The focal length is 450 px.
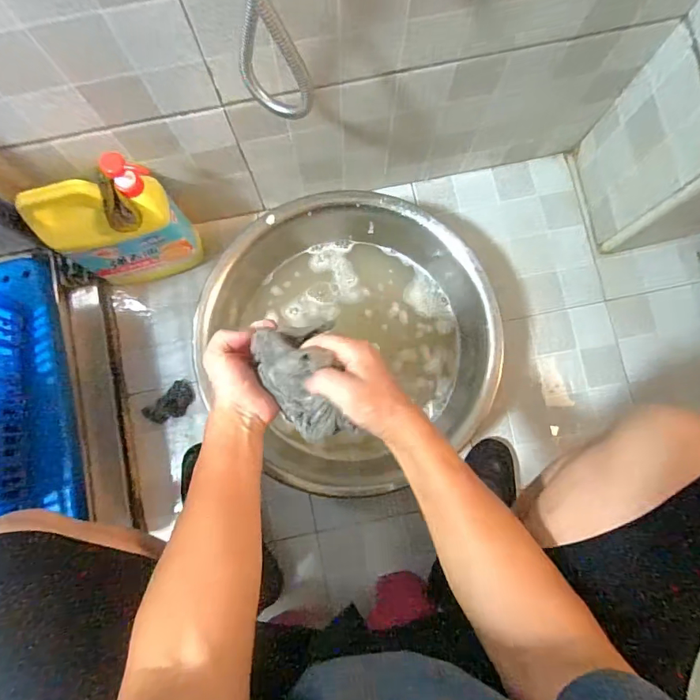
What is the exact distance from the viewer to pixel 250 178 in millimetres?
747

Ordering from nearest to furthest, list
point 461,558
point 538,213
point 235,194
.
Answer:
point 461,558, point 235,194, point 538,213

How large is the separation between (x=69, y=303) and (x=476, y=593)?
799 mm

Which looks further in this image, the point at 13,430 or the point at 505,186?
the point at 505,186

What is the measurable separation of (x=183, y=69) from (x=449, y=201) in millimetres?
528

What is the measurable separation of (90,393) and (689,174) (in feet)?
3.26

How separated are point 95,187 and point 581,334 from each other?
0.83m

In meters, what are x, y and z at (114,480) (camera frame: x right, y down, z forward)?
(-0.413, 0.229, 0.772)

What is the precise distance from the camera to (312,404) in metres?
0.49

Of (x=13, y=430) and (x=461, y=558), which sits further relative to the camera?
(x=13, y=430)

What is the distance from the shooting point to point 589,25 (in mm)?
577

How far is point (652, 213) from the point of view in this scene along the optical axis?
725 mm

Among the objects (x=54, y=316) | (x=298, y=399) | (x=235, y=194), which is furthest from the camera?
(x=235, y=194)

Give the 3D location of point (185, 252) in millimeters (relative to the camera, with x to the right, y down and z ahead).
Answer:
(-278, -164, 756)

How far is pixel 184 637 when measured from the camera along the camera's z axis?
13.37 inches

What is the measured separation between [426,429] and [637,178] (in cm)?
60.6

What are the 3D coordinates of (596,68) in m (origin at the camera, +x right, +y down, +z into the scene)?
(0.351, -0.400, 0.657)

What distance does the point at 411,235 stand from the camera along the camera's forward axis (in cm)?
78.6

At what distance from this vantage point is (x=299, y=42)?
49.9 cm

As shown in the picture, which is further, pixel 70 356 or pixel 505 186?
pixel 505 186

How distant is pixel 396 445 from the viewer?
436 millimetres

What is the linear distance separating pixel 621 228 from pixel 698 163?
0.619 feet

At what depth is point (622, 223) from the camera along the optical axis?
31.37 inches
